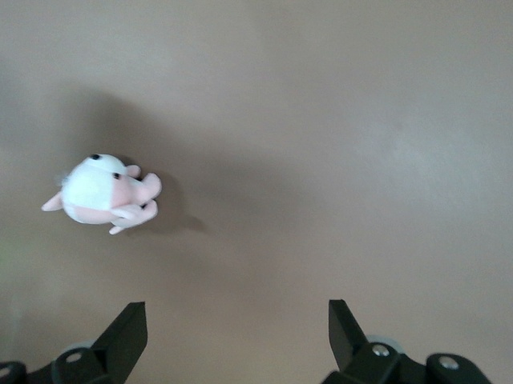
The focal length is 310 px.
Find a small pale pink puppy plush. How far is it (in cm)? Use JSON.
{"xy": [100, 192], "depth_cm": 47.7}
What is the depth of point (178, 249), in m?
0.62
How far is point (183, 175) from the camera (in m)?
0.60
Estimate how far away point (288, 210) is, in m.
0.56
